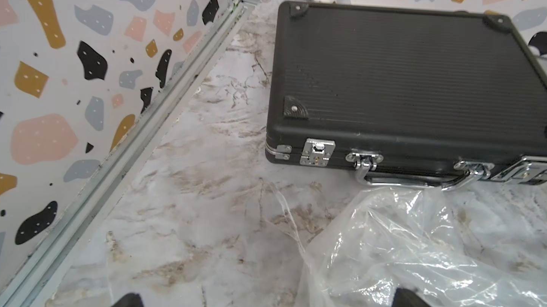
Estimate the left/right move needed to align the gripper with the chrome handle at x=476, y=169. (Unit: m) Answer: right 0.194 metres
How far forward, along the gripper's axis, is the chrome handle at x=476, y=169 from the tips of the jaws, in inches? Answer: 5.7 inches
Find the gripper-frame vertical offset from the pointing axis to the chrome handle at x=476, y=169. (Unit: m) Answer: down 0.025 metres
